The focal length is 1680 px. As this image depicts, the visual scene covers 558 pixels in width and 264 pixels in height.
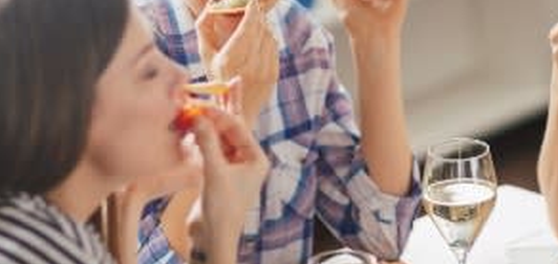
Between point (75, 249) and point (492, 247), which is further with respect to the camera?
point (492, 247)

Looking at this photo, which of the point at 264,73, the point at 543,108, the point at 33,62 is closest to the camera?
the point at 33,62

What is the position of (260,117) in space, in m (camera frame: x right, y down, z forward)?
(-0.03, -0.02, 2.36)

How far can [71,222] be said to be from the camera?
5.25 feet

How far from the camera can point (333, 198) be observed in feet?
7.81

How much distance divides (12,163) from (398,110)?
2.81ft

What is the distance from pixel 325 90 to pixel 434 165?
0.41m

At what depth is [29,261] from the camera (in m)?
1.56

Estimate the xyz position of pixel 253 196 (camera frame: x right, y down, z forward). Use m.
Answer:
(-0.03, 0.07, 1.79)

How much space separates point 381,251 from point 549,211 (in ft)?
0.78

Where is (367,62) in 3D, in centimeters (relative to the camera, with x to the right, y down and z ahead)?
(12, -10, 232)

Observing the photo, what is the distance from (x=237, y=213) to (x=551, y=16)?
312 centimetres

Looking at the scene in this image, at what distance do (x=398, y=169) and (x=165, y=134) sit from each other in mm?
706

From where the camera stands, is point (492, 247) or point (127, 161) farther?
point (492, 247)

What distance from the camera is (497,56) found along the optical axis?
4891 millimetres

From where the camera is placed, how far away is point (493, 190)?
6.60ft

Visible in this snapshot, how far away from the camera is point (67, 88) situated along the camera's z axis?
5.16 ft

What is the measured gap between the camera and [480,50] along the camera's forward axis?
4957 millimetres

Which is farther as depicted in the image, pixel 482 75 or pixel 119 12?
pixel 482 75

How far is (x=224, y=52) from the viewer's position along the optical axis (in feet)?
6.77

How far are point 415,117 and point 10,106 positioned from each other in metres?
3.21

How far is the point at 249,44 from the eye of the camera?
81.0 inches

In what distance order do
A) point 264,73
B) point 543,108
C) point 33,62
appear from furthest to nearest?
1. point 543,108
2. point 264,73
3. point 33,62
